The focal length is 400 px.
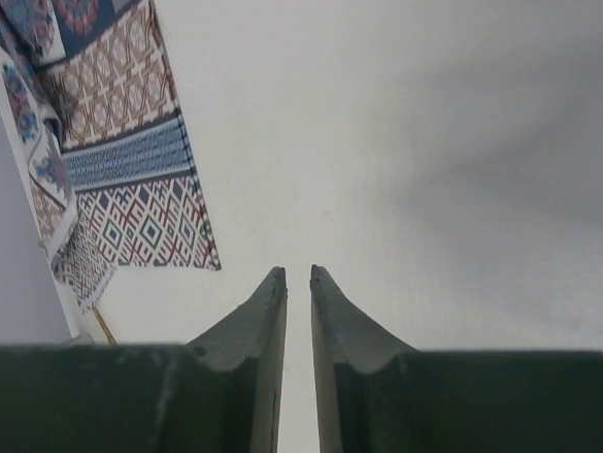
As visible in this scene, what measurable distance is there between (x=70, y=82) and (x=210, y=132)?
9.41 inches

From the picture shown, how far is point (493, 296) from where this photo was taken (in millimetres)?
180

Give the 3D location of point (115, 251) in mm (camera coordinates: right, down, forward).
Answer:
(-217, 29, 468)

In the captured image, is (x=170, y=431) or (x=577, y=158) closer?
(x=170, y=431)

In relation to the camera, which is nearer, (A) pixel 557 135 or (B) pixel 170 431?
(B) pixel 170 431

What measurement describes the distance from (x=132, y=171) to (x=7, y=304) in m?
0.546

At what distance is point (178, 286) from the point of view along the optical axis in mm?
385

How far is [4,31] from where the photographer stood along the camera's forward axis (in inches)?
18.71

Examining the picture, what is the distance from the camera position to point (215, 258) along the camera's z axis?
0.326 metres

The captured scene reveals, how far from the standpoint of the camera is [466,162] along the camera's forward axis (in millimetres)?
171

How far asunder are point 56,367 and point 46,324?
90.2 centimetres

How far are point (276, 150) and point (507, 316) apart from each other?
15.3 centimetres

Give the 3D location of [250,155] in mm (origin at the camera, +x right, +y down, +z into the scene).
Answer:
(-33, -46, 261)

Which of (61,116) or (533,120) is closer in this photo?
(533,120)

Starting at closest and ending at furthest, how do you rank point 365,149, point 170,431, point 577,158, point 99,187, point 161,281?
1. point 170,431
2. point 577,158
3. point 365,149
4. point 161,281
5. point 99,187

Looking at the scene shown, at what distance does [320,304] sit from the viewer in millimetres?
105

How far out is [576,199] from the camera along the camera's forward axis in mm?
148

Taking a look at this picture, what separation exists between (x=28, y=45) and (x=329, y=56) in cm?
44.2

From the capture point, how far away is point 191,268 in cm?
35.8

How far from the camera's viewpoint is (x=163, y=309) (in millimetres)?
424

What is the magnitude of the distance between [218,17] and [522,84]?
182mm

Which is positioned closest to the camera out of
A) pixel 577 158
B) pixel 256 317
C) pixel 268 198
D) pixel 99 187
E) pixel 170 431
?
pixel 170 431

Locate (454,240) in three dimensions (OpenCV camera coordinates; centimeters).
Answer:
(7.0, 0.7, 18.5)
